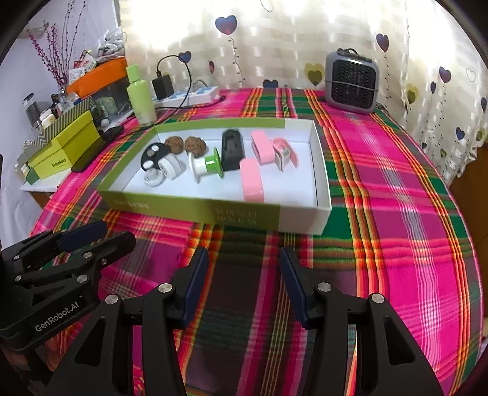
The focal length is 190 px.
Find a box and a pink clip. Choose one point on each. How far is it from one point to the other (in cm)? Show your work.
Box: at (297, 194), depth ≈ 17.9 cm
Pink clip: at (253, 190), depth ≈ 16.2 cm
Offset in the image plane ≈ 4.5 cm
Depth offset = 17.9 - 16.2 = 1.7 cm
Distance = √(offset in the image plane² + depth offset²) = √(4.5² + 1.7²) = 4.8 cm
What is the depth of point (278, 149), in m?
0.202
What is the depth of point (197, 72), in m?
0.483
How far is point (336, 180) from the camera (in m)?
0.187
